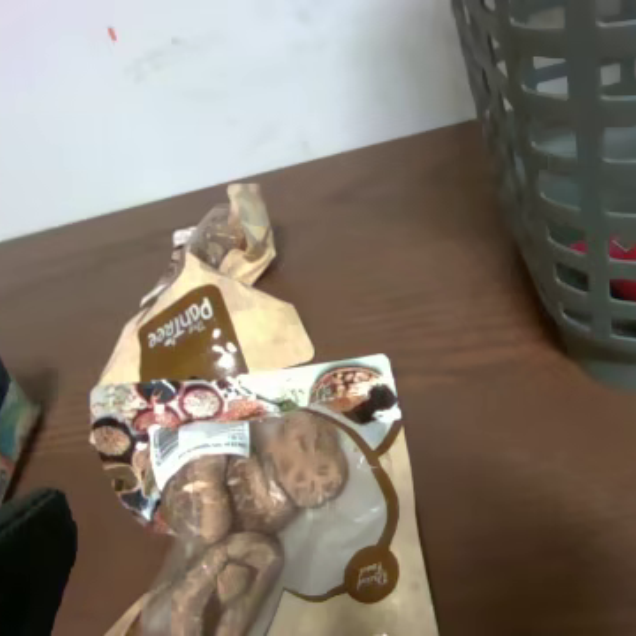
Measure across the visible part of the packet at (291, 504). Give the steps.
Actual size ≈ 12.6 cm
Edges: (138, 519), (411, 494)
Apparent size = sqrt((411 - 138)^2 + (519 - 494)^2) = 274 px
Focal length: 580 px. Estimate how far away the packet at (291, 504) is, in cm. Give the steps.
Depth = focal length * actual size / apparent size = 580 * 12.6 / 274 = 26.7 cm
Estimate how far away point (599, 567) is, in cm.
22.9
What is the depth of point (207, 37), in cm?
54.4
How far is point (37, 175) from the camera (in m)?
0.63
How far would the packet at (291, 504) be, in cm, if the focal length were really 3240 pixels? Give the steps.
Depth = focal length * actual size / apparent size = 3240 * 12.6 / 274 = 149.0 cm
